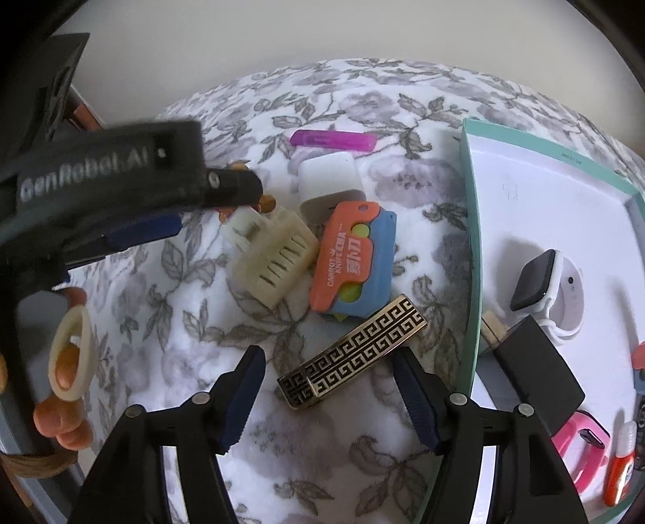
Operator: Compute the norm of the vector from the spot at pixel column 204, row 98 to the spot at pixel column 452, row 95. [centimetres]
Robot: Best guess: 50.9 cm.
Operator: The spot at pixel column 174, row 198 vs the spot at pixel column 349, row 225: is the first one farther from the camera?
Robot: nope
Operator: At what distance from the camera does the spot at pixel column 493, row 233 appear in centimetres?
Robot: 13.1 cm from the camera.
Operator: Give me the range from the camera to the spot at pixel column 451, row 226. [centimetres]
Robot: I'd estimate 14.3 cm.
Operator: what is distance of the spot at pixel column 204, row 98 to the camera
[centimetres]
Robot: 39.3 cm.
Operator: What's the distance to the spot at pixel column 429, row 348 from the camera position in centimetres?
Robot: About 12.1 cm from the camera.
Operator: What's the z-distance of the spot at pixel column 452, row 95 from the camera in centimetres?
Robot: The depth is 19.8 cm.
